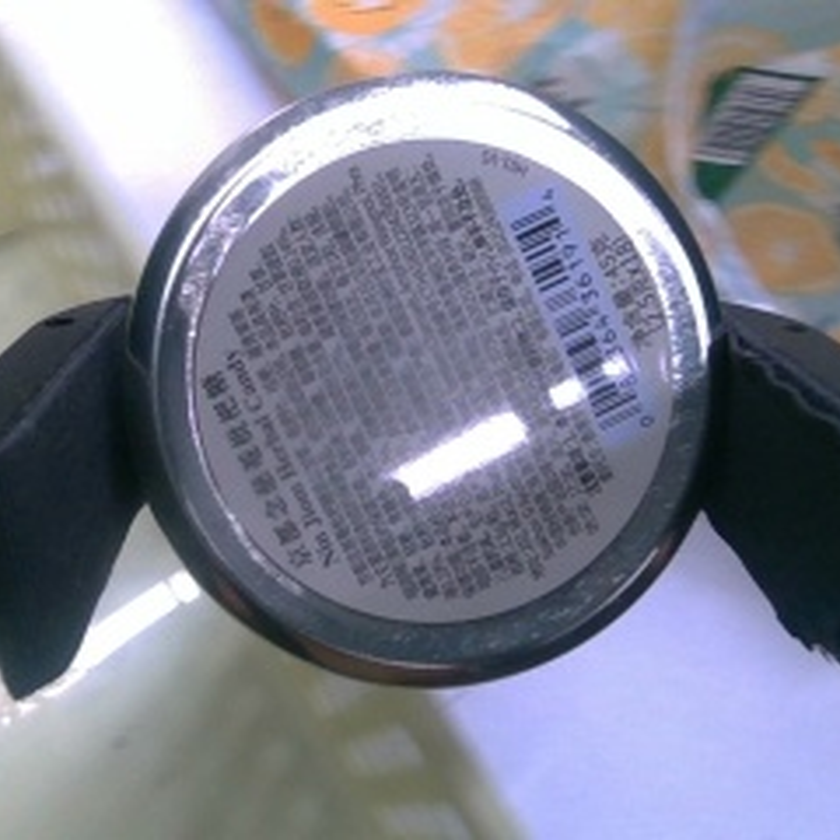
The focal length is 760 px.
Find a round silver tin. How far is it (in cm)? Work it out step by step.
Position in the image: (418, 418)
Opposite edges: (399, 679), (439, 75)
Size in pixels = √((439 - 399)² + (679 - 75)²) = 605 px
Physical size ≈ 6.4 cm
Depth = focal length × physical size / size in pixels = 760 × 6.4 / 605 = 8.0 cm
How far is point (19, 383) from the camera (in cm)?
7.6
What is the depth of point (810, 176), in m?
0.32
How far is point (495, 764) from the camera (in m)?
0.20
